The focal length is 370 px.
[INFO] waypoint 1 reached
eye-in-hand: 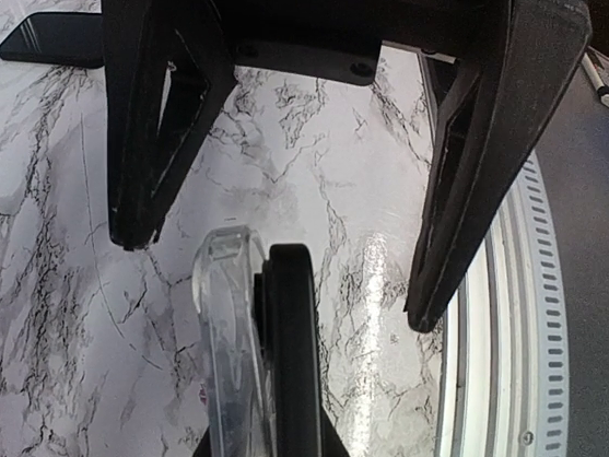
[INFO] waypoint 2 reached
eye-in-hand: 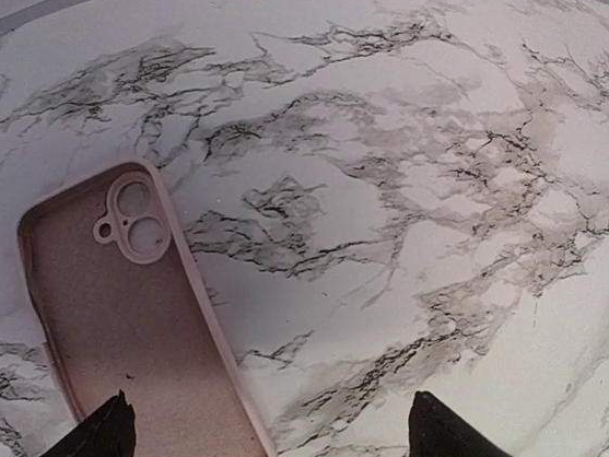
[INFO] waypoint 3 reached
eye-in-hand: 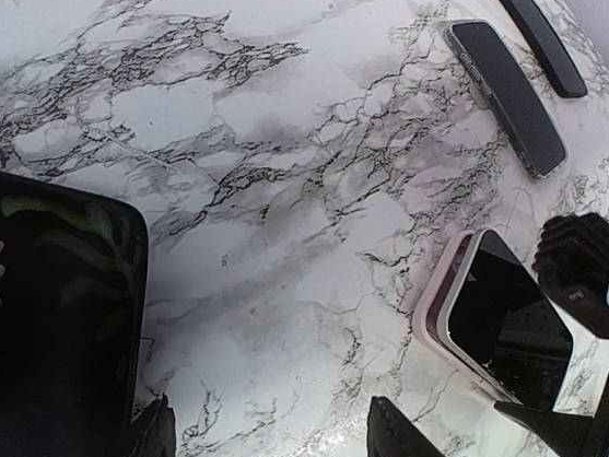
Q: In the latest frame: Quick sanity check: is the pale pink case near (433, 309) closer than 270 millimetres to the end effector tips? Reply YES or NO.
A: YES
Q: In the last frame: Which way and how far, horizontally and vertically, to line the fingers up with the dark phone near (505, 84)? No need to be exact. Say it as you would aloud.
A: right by one hundred ninety-nine millimetres and up by ninety-two millimetres
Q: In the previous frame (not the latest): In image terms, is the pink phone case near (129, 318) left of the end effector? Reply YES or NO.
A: YES
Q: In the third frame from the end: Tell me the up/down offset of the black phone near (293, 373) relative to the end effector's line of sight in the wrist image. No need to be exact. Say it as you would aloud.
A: up by forty-one millimetres
